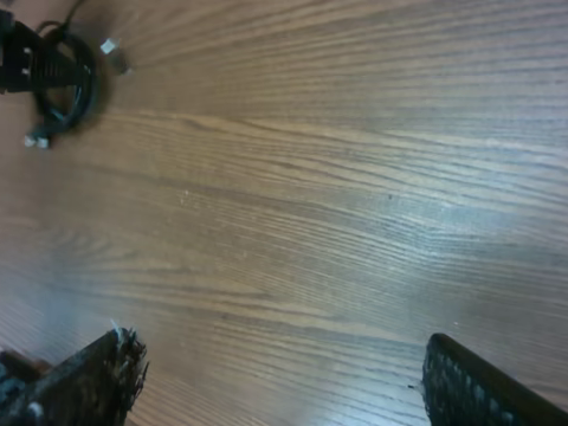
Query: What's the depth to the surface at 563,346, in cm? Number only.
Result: 26.0
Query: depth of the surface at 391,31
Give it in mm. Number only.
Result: 321
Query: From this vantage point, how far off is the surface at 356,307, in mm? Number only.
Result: 327
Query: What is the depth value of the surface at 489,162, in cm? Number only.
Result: 28.4
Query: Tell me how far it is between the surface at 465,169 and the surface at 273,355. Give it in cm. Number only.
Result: 23.5
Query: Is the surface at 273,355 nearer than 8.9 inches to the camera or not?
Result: No
